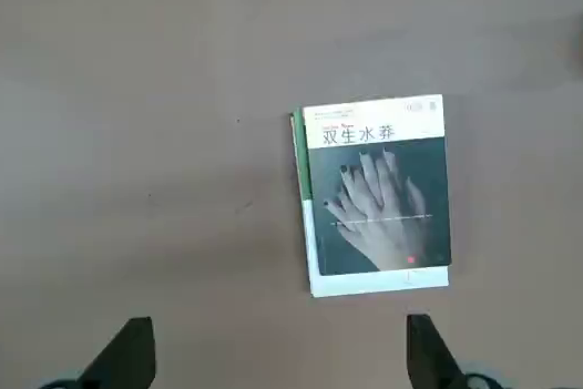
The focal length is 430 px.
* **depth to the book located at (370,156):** 51.9 centimeters
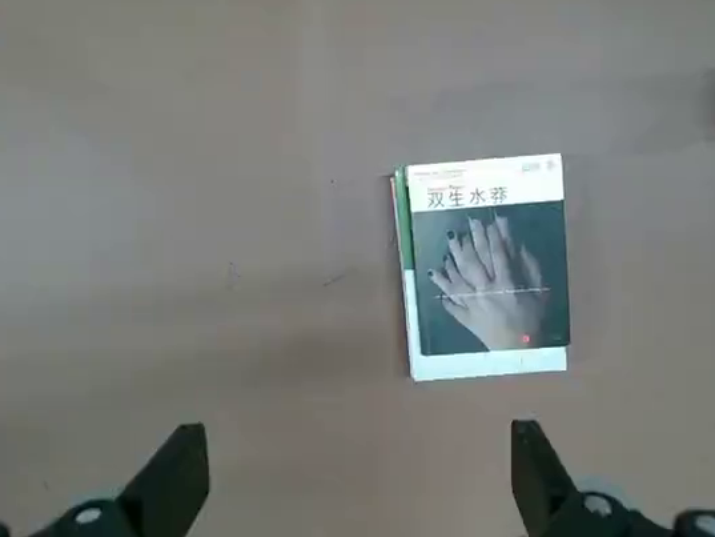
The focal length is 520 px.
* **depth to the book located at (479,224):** 55.7 centimeters
